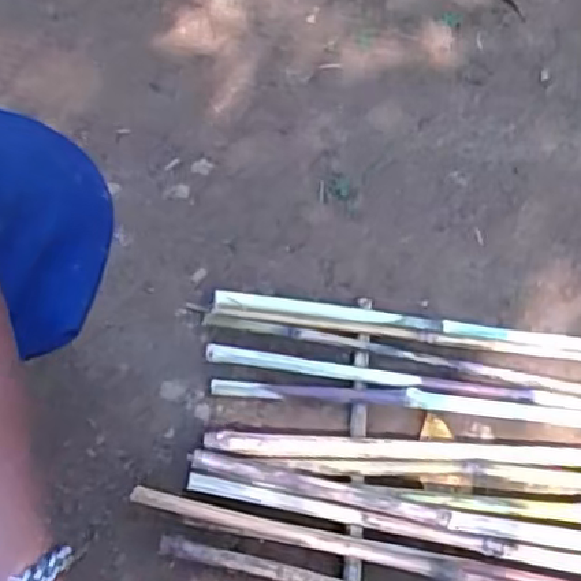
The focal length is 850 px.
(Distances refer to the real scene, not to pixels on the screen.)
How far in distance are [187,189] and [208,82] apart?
6.70 inches

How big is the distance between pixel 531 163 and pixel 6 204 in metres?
0.681

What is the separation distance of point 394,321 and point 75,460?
33.5cm

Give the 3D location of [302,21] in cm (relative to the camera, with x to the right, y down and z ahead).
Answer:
(1.7, -36.7, 114.6)

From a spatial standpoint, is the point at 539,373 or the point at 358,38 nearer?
the point at 539,373

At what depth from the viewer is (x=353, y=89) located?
107.0cm

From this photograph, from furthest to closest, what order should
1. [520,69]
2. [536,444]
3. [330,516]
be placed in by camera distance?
[520,69] → [536,444] → [330,516]

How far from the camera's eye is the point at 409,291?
908 mm

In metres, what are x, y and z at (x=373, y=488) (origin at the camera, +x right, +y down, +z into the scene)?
(0.073, 0.172, 0.754)

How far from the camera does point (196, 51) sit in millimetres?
1104

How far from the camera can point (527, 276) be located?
934mm

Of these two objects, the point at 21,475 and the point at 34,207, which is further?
the point at 34,207

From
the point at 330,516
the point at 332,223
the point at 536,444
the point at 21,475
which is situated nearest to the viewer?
the point at 21,475

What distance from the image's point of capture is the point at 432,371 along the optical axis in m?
0.839

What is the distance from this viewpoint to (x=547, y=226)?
0.975 meters

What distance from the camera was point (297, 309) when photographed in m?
0.845

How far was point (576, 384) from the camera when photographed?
845mm

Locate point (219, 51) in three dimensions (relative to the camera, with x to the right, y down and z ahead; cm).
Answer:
(-9.3, -31.4, 110.3)

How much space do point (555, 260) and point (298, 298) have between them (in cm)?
30.5

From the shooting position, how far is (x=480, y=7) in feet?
3.890

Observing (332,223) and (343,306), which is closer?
(343,306)

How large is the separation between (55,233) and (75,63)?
22.68 inches

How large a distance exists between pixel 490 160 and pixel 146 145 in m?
0.413
